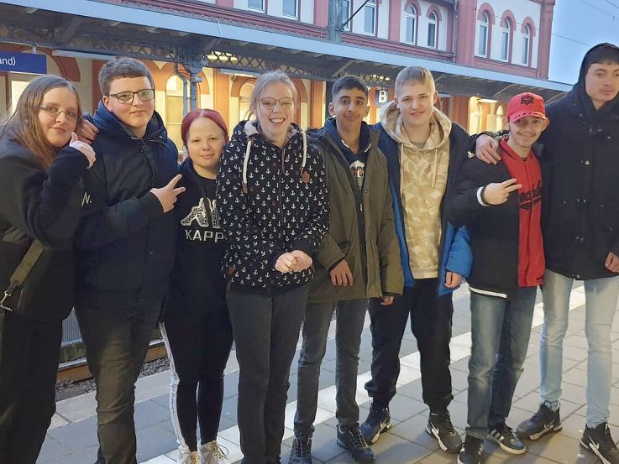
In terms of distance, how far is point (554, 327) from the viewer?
368 cm

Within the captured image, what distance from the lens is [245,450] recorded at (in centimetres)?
308

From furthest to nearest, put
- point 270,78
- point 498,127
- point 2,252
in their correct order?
point 498,127
point 270,78
point 2,252

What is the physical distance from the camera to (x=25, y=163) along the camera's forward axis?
2.38 meters

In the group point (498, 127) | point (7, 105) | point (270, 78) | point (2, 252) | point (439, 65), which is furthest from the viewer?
point (498, 127)

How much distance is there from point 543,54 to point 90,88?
27.4 meters

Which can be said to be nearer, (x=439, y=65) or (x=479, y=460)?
(x=479, y=460)

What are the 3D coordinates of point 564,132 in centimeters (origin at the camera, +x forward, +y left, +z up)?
(354, -148, 58)

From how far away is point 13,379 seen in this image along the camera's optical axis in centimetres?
255

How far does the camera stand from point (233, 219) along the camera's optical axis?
2.83 m

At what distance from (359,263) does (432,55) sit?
90.7ft

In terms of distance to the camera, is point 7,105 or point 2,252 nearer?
point 2,252

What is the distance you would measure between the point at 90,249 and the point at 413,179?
5.98ft

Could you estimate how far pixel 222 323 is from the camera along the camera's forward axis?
3166 mm

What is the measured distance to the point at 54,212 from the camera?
92.2 inches

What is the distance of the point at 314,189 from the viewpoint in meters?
3.03

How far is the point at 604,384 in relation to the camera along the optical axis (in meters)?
3.55

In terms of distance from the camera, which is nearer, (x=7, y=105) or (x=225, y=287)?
(x=225, y=287)

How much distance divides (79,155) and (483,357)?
2.40 metres

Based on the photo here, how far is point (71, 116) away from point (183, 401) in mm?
1554

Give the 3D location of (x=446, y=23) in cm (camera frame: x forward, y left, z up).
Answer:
(2956, -664, 1014)

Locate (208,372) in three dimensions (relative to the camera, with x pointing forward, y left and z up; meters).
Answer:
(3.24, 0.54, -0.75)

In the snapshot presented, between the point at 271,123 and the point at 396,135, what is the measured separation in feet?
3.00
